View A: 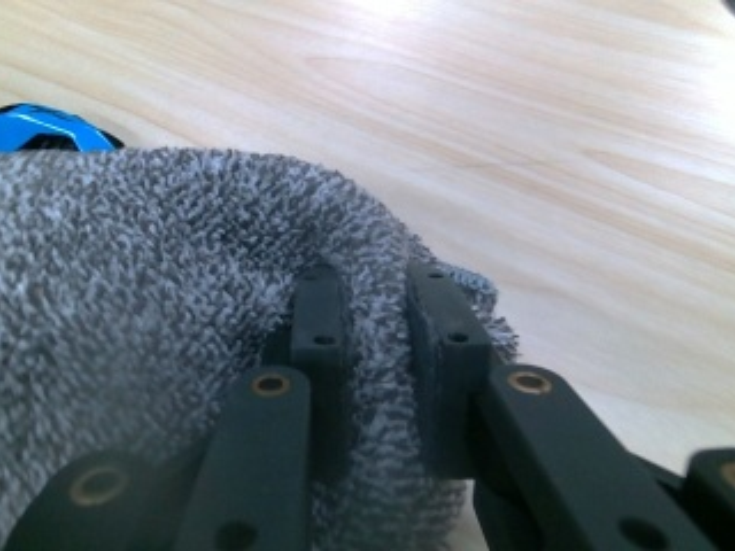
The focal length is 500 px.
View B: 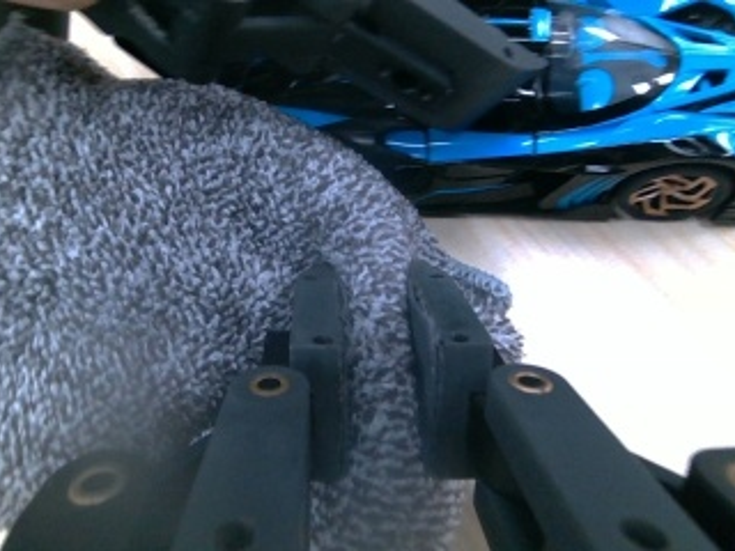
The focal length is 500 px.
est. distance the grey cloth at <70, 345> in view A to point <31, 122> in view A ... 111 millimetres
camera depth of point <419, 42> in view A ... 178 millimetres
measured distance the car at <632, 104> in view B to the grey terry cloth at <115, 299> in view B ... 116 millimetres
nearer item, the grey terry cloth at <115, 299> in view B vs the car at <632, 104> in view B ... the grey terry cloth
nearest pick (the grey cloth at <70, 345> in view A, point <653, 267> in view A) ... the grey cloth at <70, 345> in view A
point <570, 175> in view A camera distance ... 151 millimetres
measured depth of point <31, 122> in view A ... 144 millimetres
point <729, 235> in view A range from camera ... 140 millimetres
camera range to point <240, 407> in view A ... 62 millimetres
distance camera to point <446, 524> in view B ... 76 millimetres
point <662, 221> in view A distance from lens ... 143 millimetres
